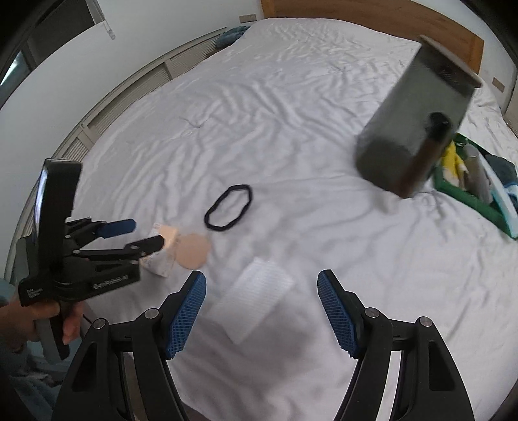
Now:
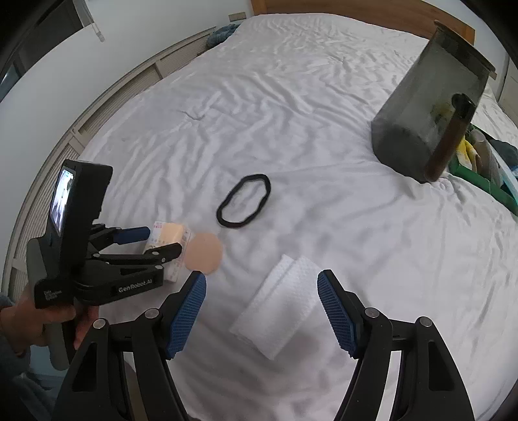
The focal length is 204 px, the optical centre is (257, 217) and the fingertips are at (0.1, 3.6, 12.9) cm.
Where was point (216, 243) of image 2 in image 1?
[203, 244]
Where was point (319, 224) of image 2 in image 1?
[289, 232]
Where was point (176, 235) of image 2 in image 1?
[172, 238]
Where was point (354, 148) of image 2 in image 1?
[335, 162]
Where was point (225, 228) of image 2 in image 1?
[211, 230]
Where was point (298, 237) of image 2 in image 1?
[270, 242]
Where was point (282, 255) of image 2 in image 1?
[254, 257]
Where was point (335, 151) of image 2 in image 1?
[316, 165]
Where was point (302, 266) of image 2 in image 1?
[270, 268]
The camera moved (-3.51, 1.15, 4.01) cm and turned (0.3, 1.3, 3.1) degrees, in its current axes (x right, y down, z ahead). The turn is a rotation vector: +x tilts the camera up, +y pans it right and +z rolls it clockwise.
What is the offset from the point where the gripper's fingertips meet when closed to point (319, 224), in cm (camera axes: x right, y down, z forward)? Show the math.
Same point in image 1: (289, 232)
Lens distortion: small
Corrected for the turn = (289, 232) rotated by (-0.3, -1.3, -3.1) degrees = (285, 231)
Parallax in x = 285 − 319 = -34 px
Pixels from centre = 285 − 257 = 28 px
Depth = (focal length × move right − pixels from centre × move ahead) / parallax = (204 × (-3.51) − 28 × 4.01) / (-34) = (-716.04 − 112.28) / (-34) = -828.32 / (-34) = 24.4 cm
Right of the camera ≈ 7.7 cm
Down from the camera ≈ 0.8 cm
From the fingertips = (right, down, depth) − fingertips = (7.7, 0.8, 24.4) − (0.1, 3.6, 12.9) = (7.6, -2.8, 11.5) cm
Between the fingers? no
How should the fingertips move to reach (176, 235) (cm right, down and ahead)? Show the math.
Same point in image 1: (172, 238)
Lens distortion: too large to triangulate
Estimated depth ≈ 24.2 cm
Right of the camera ≈ -10.1 cm
Down from the camera ≈ 2.3 cm
From the fingertips = (right, down, depth) − fingertips = (-10.1, 2.3, 24.2) − (0.1, 3.6, 12.9) = (-10.2, -1.3, 11.3) cm
Between the fingers? no
